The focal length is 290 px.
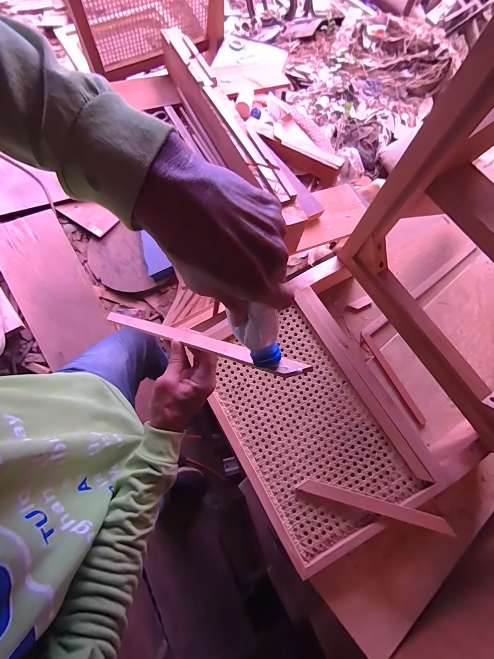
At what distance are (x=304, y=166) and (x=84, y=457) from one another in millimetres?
813

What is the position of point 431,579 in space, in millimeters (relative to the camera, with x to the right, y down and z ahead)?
(337, 455, 525)

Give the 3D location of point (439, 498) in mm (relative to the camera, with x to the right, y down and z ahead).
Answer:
(385, 339, 576)

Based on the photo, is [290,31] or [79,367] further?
[290,31]

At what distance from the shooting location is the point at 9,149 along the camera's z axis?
6.85 inches

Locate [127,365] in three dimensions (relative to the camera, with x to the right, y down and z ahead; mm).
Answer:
(-292, 87, 701)

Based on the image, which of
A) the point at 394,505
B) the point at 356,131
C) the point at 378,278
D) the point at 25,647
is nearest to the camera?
the point at 25,647

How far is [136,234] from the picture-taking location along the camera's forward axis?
4.867 feet

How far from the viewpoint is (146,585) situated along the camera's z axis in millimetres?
1294

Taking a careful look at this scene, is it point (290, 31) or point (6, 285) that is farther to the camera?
point (290, 31)

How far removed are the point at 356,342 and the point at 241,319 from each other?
499mm

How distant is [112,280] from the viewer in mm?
1391

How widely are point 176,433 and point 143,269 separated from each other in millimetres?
1185

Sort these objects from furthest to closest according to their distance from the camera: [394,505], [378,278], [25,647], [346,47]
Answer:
[346,47] > [378,278] > [394,505] > [25,647]

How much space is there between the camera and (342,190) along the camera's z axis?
2.439 ft

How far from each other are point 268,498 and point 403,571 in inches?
11.00

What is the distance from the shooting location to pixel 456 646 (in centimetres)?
41.6

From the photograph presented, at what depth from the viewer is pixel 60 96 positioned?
14.9 cm

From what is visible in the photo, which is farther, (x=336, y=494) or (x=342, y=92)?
(x=342, y=92)

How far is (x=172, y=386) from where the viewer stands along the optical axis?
0.376 metres

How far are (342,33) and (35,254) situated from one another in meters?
2.240

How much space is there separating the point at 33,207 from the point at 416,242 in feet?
5.400

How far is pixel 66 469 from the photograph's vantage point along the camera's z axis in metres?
0.319
